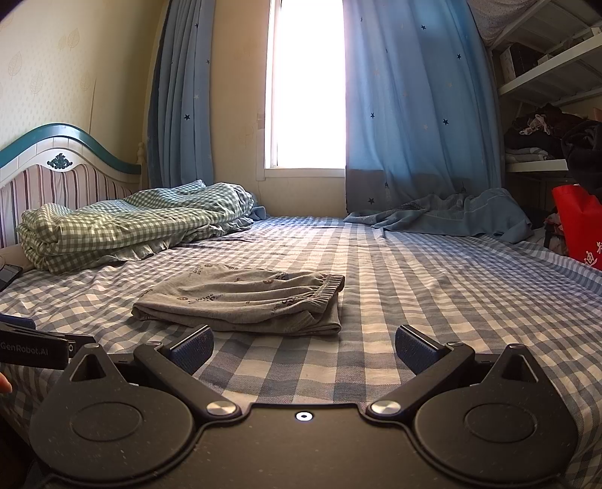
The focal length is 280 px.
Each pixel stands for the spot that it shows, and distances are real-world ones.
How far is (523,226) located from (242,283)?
1.07m

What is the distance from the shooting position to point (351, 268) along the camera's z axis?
24.23 inches

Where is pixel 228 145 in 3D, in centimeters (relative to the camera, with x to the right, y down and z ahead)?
(-47.5, -69.8, 157.8)

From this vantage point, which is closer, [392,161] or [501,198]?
[501,198]

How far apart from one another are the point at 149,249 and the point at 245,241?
321 mm

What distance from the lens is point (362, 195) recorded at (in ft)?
5.00

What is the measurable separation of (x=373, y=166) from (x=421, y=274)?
1087mm

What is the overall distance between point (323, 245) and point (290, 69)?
4.298 feet

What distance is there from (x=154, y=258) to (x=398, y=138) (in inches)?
53.03

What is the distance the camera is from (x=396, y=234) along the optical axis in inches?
41.02

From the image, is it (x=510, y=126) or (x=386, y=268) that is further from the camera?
(x=510, y=126)

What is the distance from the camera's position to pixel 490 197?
1145mm

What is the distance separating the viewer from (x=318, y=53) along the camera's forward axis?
4.650ft

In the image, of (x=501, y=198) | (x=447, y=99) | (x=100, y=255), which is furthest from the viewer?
(x=447, y=99)

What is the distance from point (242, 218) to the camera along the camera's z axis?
47.42 inches

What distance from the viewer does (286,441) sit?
0.152 ft

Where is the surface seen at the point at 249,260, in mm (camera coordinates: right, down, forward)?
(-138, 4, 681)

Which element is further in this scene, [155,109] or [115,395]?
[155,109]

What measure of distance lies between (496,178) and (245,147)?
57.21 inches

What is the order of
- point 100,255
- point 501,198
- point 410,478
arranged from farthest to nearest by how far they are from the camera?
point 501,198 > point 100,255 > point 410,478

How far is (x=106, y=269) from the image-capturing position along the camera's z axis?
560 mm

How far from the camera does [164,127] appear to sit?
56.16 inches

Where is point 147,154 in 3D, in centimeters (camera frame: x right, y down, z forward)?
(-101.6, -67.1, 150.7)
